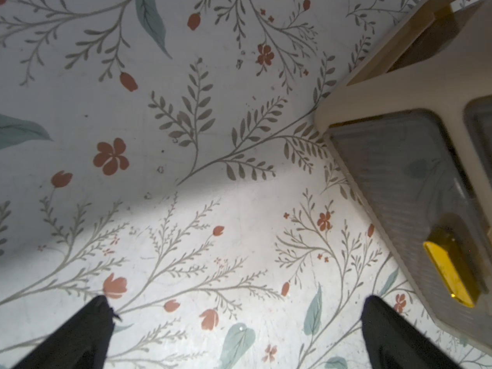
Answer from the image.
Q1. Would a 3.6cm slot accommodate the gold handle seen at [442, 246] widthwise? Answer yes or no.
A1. yes

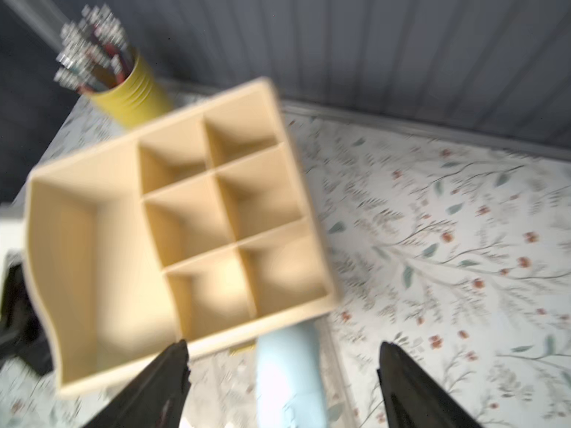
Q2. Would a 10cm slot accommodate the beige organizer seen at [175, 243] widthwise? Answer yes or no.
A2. no

